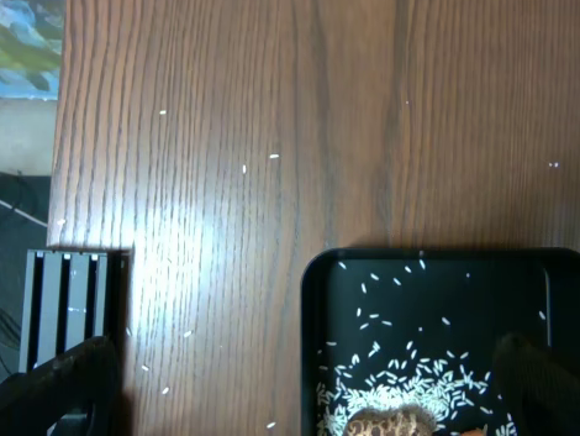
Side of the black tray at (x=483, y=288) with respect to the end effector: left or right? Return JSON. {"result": "right"}
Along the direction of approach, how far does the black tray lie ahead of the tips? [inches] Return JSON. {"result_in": 6.4}
